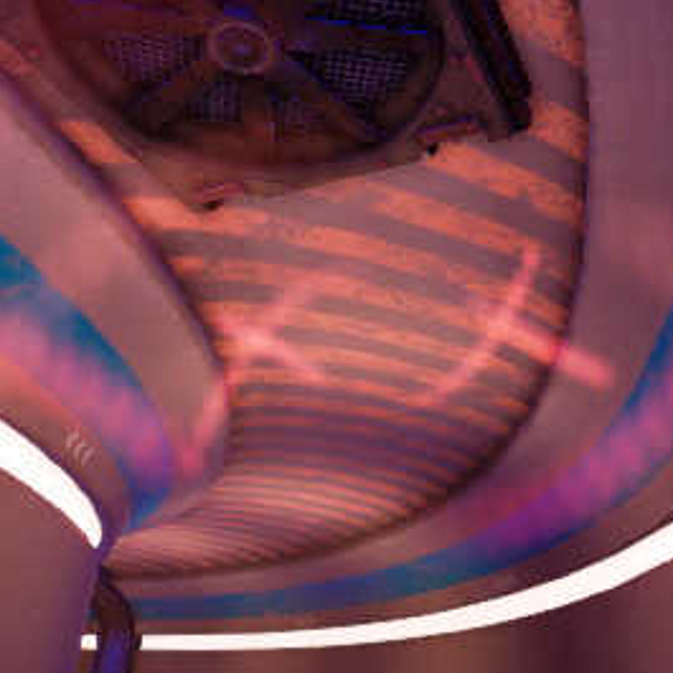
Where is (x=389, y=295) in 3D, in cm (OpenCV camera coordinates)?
(122, -88, 1759)

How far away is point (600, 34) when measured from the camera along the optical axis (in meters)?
9.40

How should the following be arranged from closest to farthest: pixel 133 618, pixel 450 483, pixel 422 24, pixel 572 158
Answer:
pixel 422 24 → pixel 572 158 → pixel 450 483 → pixel 133 618

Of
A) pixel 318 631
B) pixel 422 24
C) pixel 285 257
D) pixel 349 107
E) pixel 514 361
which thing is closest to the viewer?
pixel 422 24

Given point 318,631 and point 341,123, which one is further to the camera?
point 318,631

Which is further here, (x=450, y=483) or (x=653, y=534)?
(x=450, y=483)

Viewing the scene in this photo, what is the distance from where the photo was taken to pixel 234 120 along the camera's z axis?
1236 cm

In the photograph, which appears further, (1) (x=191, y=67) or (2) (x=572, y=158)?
(2) (x=572, y=158)

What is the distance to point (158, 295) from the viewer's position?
16.2 meters

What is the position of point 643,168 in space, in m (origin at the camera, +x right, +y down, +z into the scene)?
(4.31, -2.34, 11.08)

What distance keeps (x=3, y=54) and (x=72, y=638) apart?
15.6 metres

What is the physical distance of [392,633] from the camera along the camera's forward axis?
37.1m

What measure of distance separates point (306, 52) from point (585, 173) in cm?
479

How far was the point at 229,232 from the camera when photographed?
51.5 ft

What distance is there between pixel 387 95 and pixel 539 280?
19.4ft

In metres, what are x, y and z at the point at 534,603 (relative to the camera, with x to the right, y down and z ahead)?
(6.98, 9.27, 27.79)

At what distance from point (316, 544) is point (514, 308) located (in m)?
23.7

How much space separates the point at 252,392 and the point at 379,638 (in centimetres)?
2051

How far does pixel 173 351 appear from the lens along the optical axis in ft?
59.4

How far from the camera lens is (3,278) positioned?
14.4m

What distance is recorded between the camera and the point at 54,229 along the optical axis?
45.7ft

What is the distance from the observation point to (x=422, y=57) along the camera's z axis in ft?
35.2

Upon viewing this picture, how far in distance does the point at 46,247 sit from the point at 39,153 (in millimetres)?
2073
